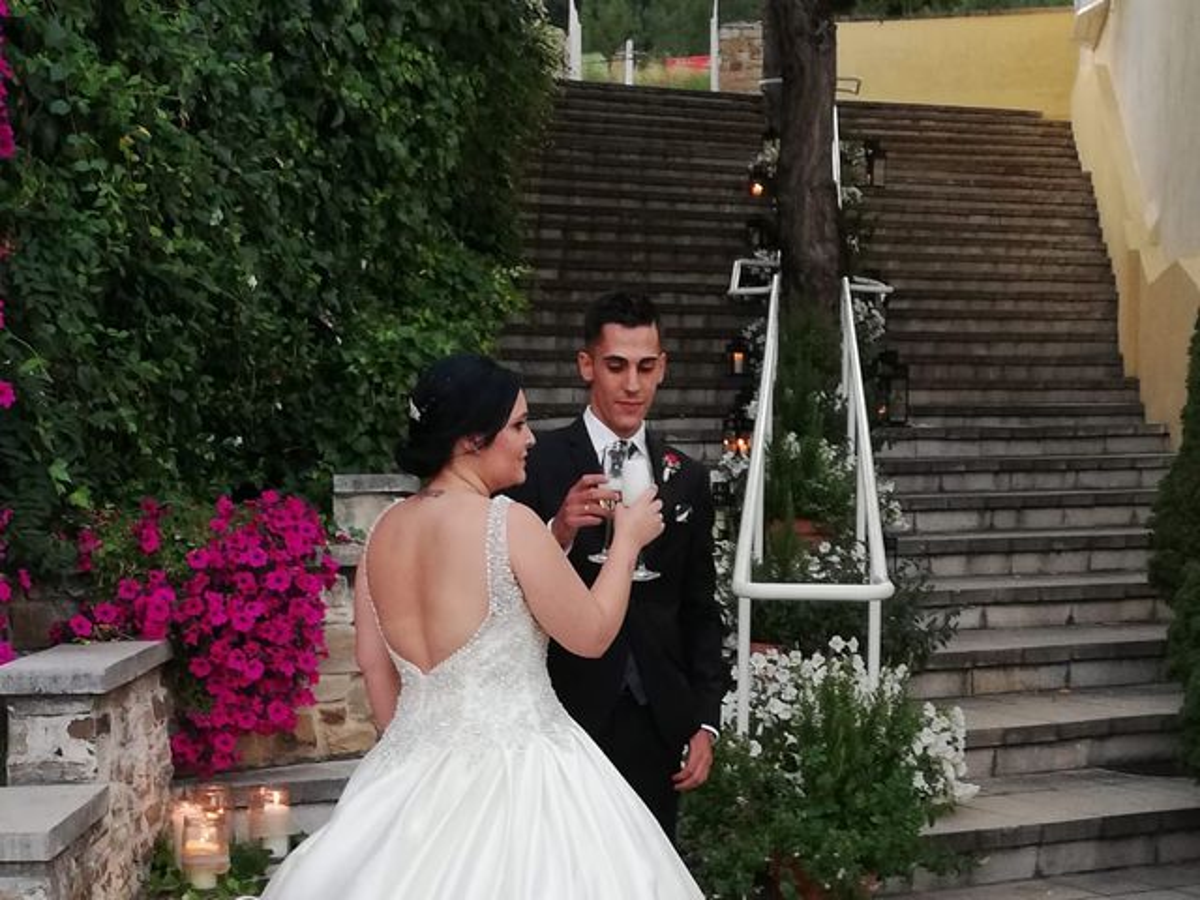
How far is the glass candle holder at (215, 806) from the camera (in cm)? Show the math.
Endpoints: (191, 789), (232, 833)
True span ~ 18.5 cm
Span in the image = sqrt((232 - 191)**2 + (833 - 789)**2) = 60 px
Focal length ~ 1710 px
Distance from the camera = focal length * true span / span in the image = 1710 * 18.5 / 60 = 527.2 cm
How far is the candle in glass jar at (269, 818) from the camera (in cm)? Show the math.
Endpoints: (275, 786), (273, 859)
True span ~ 22.4 cm
Span in the image = sqrt((275 - 273)**2 + (859 - 786)**2) = 73 px
Distance from the camera = focal length * true span / span in the image = 1710 * 22.4 / 73 = 524.7 cm
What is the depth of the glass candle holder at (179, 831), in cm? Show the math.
Endpoints: (194, 802), (176, 862)
True span ~ 18.9 cm
Span in the image = sqrt((194 - 176)**2 + (862 - 802)**2) = 63 px
Distance from the camera = focal length * true span / span in the image = 1710 * 18.9 / 63 = 513.0 cm
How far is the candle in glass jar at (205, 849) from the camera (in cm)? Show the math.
Endpoints: (205, 809), (204, 890)
True span ~ 24.0 cm
Span in the image = sqrt((205 - 204)**2 + (890 - 809)**2) = 81 px
Distance from the camera = focal length * true span / span in the image = 1710 * 24.0 / 81 = 506.7 cm
